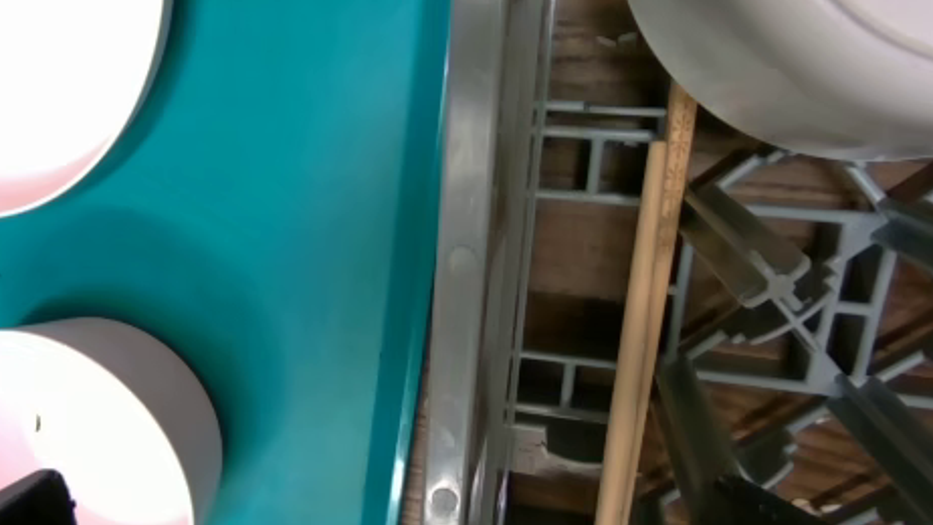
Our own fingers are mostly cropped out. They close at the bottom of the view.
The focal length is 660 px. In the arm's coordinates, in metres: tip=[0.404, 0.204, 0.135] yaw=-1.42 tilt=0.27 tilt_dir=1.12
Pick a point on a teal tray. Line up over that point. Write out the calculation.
Teal tray: pixel (239, 239)
Where the gripper would land: (426, 392)
Gap right in the picture: about -0.088 m
Gap up in the picture: about 0.003 m
Picture right, in the arm's axes = (cos(yaw), sin(yaw)) = (cos(-1.42), sin(-1.42)) = (0.150, -0.989)
Picture up, in the arm's axes = (-sin(yaw), cos(yaw)) = (0.989, 0.150)
Move = gap right * picture right + gap up * picture up = -0.088 * (0.150, -0.989) + 0.003 * (0.989, 0.150) = (-0.010, 0.087) m
Goal = tip + move = (0.404, 0.204) + (-0.010, 0.087) = (0.394, 0.291) m
Distance to move = sqrt((-0.010)^2 + 0.087^2) = 0.088 m
Already lined up (within 0.02 m)? 0.088 >= 0.02, so no
